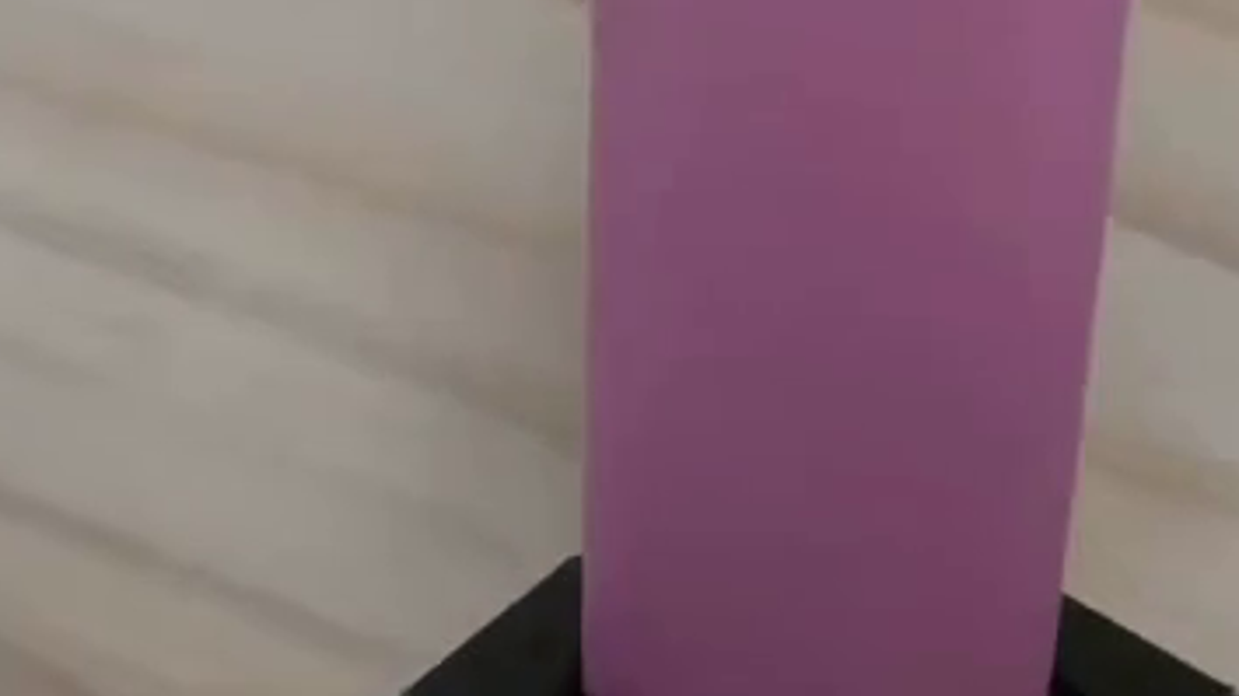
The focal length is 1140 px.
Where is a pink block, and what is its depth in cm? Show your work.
Position in the image: (852, 295)
Opposite edges: (594, 393), (1084, 402)
Apparent span = √((1084 − 594)² + (402 − 393)²) = 490 px
True span ≈ 3.0 cm
Depth = focal length × true span / apparent span = 1140 × 3.0 / 490 = 7.0 cm
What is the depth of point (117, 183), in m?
0.158
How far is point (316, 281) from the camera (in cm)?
15.8
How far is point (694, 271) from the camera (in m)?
0.067
